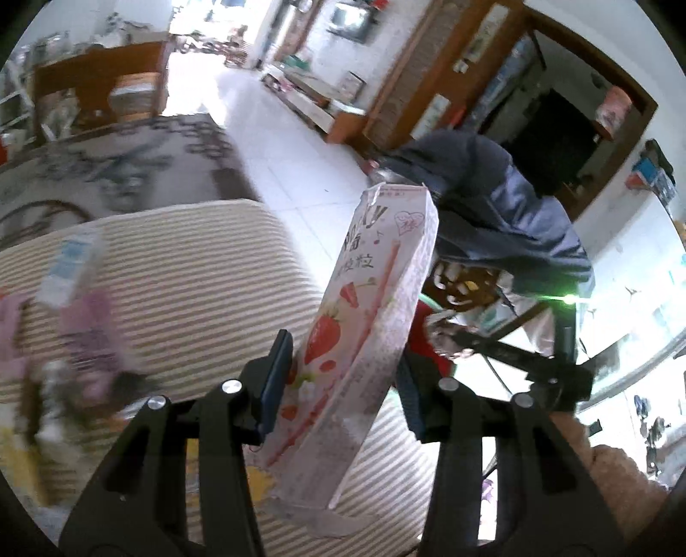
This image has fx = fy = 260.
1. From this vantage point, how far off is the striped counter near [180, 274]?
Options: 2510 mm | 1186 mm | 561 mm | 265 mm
265 mm
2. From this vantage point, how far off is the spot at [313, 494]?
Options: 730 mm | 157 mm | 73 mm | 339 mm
73 mm
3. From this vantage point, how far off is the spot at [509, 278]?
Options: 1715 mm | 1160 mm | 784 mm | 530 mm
530 mm
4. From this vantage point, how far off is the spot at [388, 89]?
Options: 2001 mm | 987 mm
2001 mm
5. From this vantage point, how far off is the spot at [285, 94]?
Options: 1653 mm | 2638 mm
2638 mm
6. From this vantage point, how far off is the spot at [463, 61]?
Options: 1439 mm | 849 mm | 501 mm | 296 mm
1439 mm
